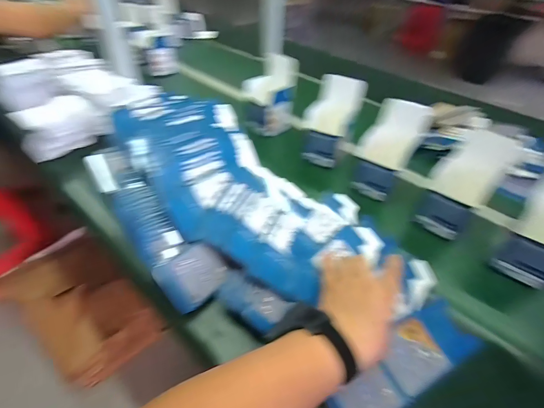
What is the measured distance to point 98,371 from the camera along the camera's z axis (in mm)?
964

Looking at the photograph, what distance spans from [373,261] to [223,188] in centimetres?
27.2

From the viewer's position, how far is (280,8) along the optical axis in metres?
1.018

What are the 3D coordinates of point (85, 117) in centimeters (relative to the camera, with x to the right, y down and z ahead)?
(-45.2, -20.8, 70.1)

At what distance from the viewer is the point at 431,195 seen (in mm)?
525

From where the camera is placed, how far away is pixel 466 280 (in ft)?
1.816

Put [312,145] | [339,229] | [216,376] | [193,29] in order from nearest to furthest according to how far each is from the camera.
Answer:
[216,376] < [339,229] < [312,145] < [193,29]

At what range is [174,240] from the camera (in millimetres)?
450

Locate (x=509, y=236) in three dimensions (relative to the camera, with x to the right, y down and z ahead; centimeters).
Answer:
(37.3, 5.1, 45.7)

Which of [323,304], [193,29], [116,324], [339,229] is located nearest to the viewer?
[323,304]

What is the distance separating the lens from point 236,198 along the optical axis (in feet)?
1.580

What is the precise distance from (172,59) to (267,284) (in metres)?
0.907

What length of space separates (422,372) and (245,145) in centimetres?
44.8

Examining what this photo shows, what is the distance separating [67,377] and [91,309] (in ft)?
0.666

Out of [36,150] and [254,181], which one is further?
[36,150]

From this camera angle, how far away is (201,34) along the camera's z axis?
1.333 m

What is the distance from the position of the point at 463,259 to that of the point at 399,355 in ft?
0.843

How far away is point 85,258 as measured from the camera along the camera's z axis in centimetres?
104.9

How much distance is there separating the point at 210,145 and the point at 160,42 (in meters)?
0.660

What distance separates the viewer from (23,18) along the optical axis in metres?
0.940

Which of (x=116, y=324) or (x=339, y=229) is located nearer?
(x=339, y=229)

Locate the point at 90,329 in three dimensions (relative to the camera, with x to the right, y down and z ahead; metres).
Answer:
(-0.600, 0.417, 0.960)

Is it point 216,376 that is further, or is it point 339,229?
point 339,229
